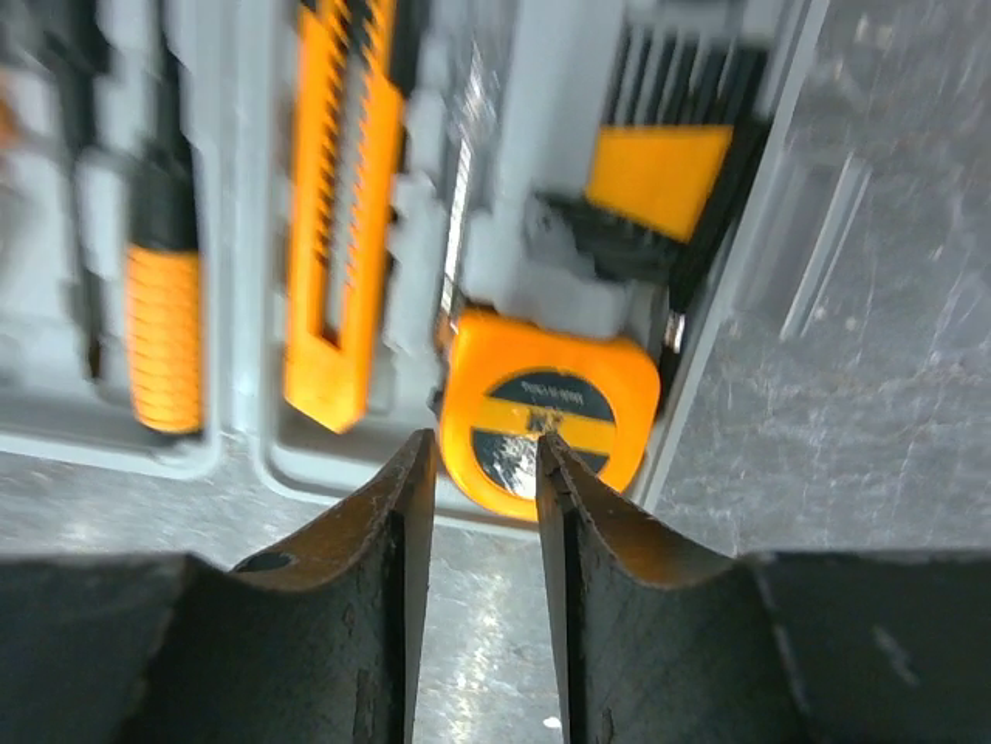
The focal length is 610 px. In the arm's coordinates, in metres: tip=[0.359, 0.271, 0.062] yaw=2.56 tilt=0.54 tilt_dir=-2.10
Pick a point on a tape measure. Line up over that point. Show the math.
Tape measure: at (524, 380)
Where the gripper would land: (486, 413)
Gap right in the picture: about 0.010 m
Gap up in the picture: about 0.009 m
Picture right, in the arm's axes = (cos(yaw), sin(yaw)) = (cos(2.56), sin(2.56)) = (-0.836, 0.549)
Picture up, in the arm's axes = (-sin(yaw), cos(yaw)) = (-0.549, -0.836)
Move = gap right * picture right + gap up * picture up = 0.010 * (-0.836, 0.549) + 0.009 * (-0.549, -0.836) = (-0.013, -0.002) m
New position = tip + move = (0.359, 0.271) + (-0.013, -0.002) = (0.346, 0.269) m
Length of the move = sqrt((-0.013)^2 + (-0.002)^2) = 0.013 m
Lined up before moving (within 0.02 m)? 0.013 < 0.02, so yes
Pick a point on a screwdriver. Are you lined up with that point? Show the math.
Screwdriver: at (163, 251)
Where the gripper would land: (486, 413)
Gap right in the picture: about -0.085 m
Gap up in the picture: about 0.044 m
Picture right, in the arm's axes = (cos(yaw), sin(yaw)) = (cos(2.56), sin(2.56)) = (-0.836, 0.549)
Picture up, in the arm's axes = (-sin(yaw), cos(yaw)) = (-0.549, -0.836)
Move = gap right * picture right + gap up * picture up = -0.085 * (-0.836, 0.549) + 0.044 * (-0.549, -0.836) = (0.047, -0.083) m
New position = tip + move = (0.359, 0.271) + (0.047, -0.083) = (0.406, 0.188) m
Length of the move = sqrt(0.047^2 + (-0.083)^2) = 0.095 m
Lined up (within 0.02 m)? 0.095 >= 0.02, so no
